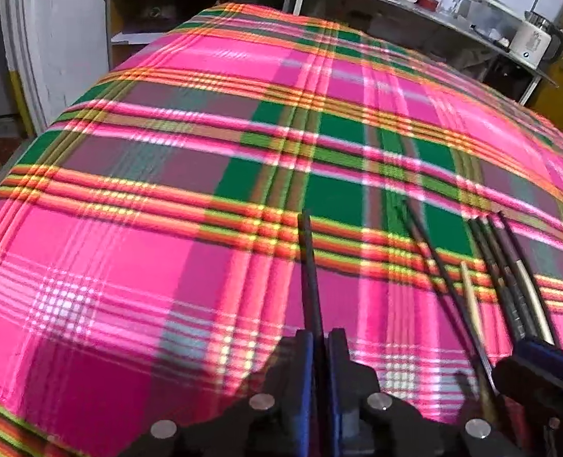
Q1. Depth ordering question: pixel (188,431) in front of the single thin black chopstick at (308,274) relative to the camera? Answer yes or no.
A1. yes

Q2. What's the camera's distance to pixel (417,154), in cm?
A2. 22.1 centimetres

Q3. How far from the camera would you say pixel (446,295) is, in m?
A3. 0.150 metres

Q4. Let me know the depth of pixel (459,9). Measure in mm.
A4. 1064 millimetres

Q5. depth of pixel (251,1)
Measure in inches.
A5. 36.5 inches

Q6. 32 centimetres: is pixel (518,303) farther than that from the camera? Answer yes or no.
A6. no

